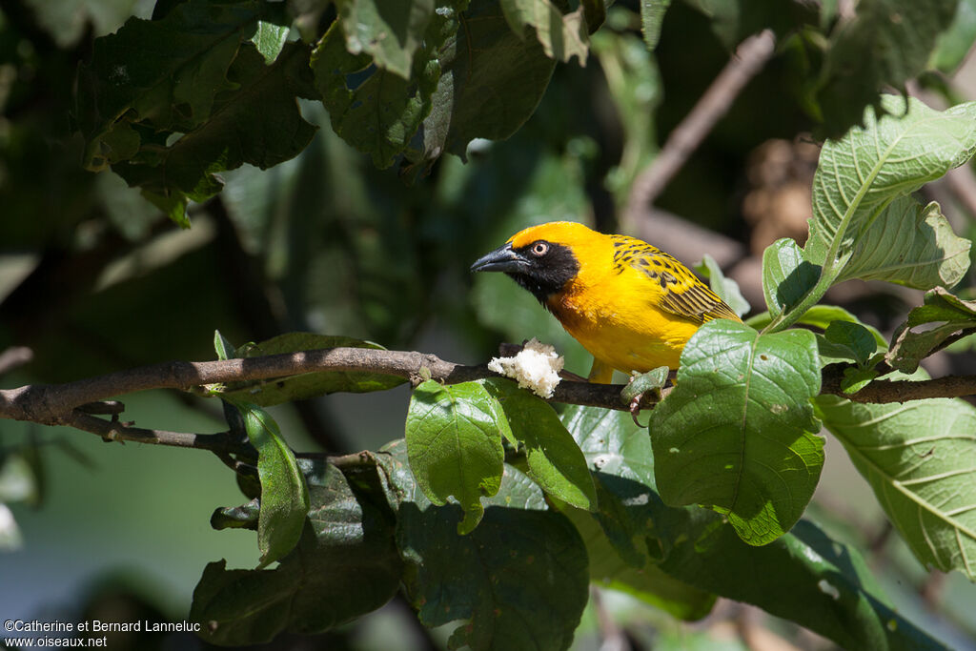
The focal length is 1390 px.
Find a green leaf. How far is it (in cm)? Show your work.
Position in the image: (742, 429)
Opposite edges: (742, 538), (743, 325)
Apparent size = sqrt((743 - 742)^2 + (538 - 325)^2) = 213 px
Actual size: about 7.6 cm
Depth = focal length * actual size / apparent size = 1390 * 7.6 / 213 = 49.6 cm
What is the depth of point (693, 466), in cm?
50.5
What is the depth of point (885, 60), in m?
0.45
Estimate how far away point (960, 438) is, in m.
0.59
